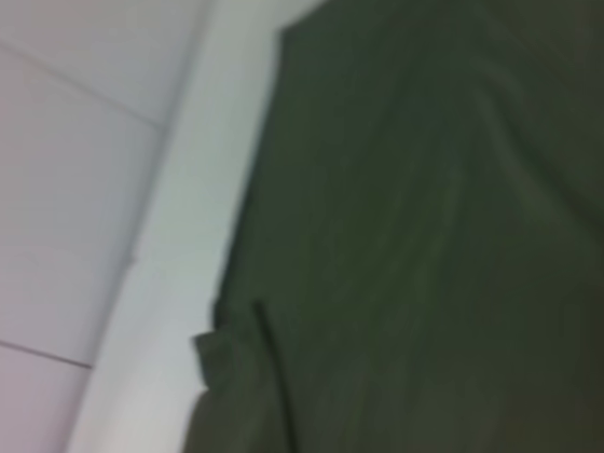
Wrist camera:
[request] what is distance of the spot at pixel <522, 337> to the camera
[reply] 38.7cm.
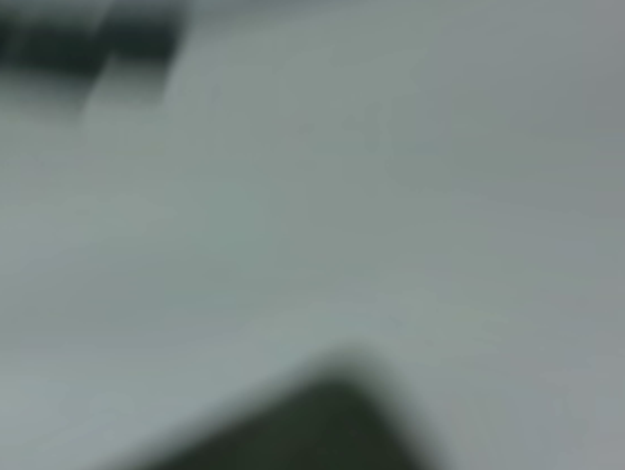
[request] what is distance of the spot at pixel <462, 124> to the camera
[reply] 77.4cm.
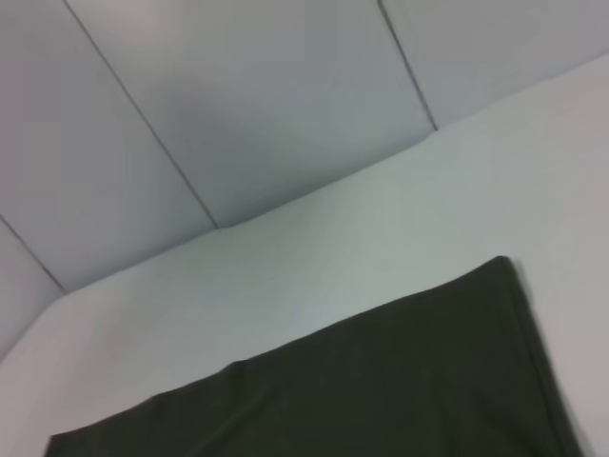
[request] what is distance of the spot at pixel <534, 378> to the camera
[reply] 38.3cm.
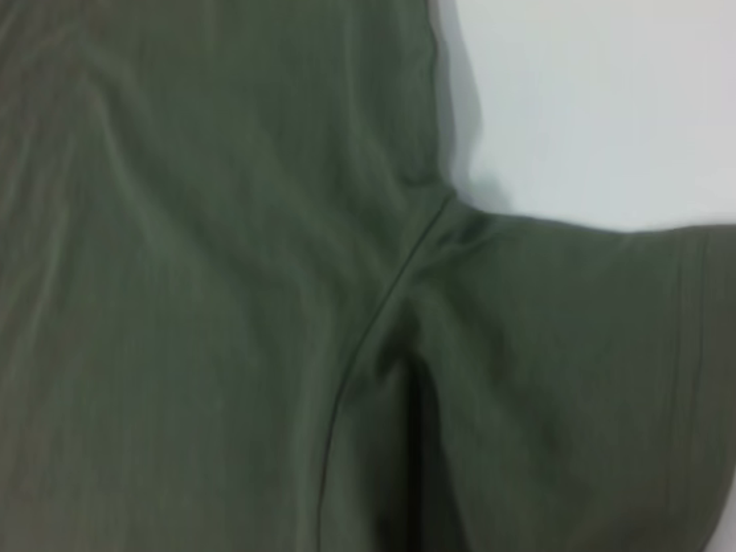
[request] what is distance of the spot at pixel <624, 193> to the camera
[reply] 23.5cm.
